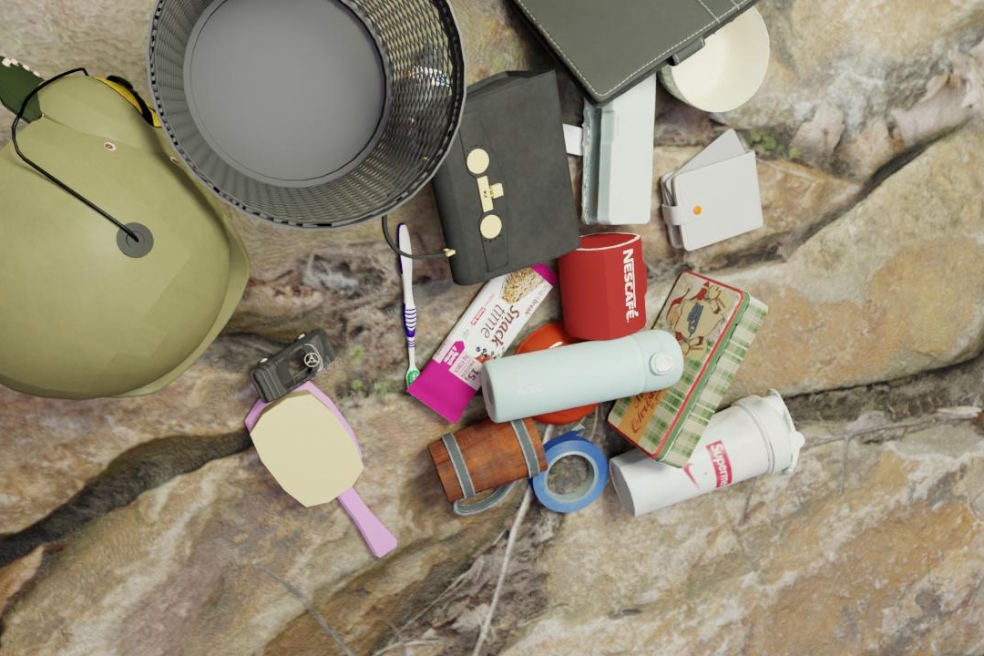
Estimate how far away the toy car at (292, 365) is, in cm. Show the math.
Edges: (255, 389), (330, 342)
Real size ≈ 8.7 cm
Apparent size = √((330 − 255)² + (389 − 342)²) = 89 px
Focal length ≈ 840 px
Distance = focal length × real size ÷ apparent size = 840 × 8.7 ÷ 89 = 82.1 cm
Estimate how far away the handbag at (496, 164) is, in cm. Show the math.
Edges: (485, 77), (515, 270)
Real size ≈ 18.2 cm
Apparent size = √((515 − 485)² + (270 − 77)²) = 195 px
Distance = focal length × real size ÷ apparent size = 840 × 18.2 ÷ 195 = 78.4 cm
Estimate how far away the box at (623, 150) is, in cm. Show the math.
Edges: (646, 78), (640, 224)
Real size ≈ 15.2 cm
Apparent size = √((646 − 640)² + (224 − 78)²) = 146 px
Distance = focal length × real size ÷ apparent size = 840 × 15.2 ÷ 146 = 87.5 cm
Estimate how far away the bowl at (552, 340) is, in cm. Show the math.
Edges: (543, 325), (570, 423)
Real size ≈ 11.3 cm
Apparent size = √((570 − 543)² + (423 − 325)²) = 102 px
Distance = focal length × real size ÷ apparent size = 840 × 11.3 ÷ 102 = 93.1 cm
